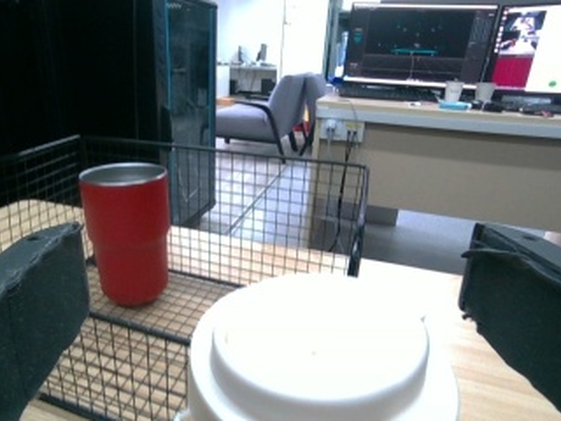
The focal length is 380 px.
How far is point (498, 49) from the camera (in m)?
1.650
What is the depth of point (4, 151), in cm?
136.2
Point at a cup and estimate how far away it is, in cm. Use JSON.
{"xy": [121, 188], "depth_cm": 34.0}
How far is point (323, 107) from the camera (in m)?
1.544
